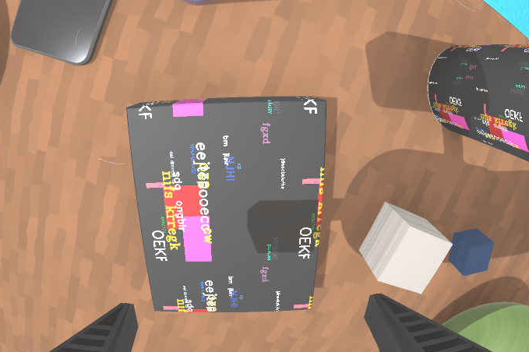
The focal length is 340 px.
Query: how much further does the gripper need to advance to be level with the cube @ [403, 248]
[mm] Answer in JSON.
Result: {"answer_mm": 81}
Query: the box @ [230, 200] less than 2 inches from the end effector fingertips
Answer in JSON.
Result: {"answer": false}
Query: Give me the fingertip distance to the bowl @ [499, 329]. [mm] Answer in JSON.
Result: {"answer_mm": 354}
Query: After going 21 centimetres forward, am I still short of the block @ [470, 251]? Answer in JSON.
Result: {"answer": false}
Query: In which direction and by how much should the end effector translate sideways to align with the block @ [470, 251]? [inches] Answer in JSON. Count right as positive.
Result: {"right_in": 7.5}
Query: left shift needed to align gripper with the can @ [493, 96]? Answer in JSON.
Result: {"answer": false}
